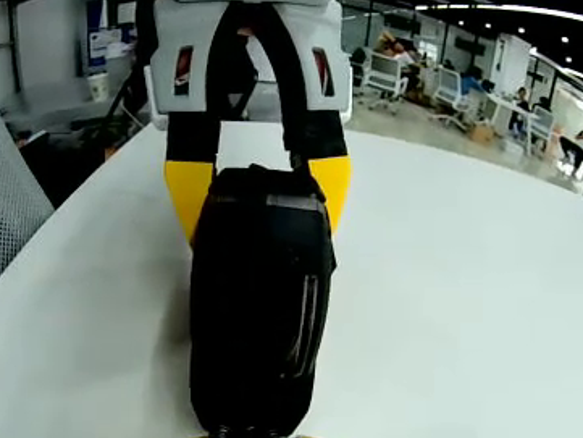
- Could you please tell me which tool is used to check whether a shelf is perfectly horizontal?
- A spirit level
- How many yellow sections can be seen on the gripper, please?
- Two yellow sections
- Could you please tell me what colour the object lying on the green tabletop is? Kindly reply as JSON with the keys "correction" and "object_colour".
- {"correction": "The tabletop is white, not green.", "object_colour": "black"}
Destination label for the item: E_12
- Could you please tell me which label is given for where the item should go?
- The item should go to E_12.
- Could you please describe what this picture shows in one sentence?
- A gripper with yellow sections on its fingers is positioned at a dark, elongated object on a white table, with an office of chairs and people in the background.
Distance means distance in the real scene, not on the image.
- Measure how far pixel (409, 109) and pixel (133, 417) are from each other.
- 5.132 meters
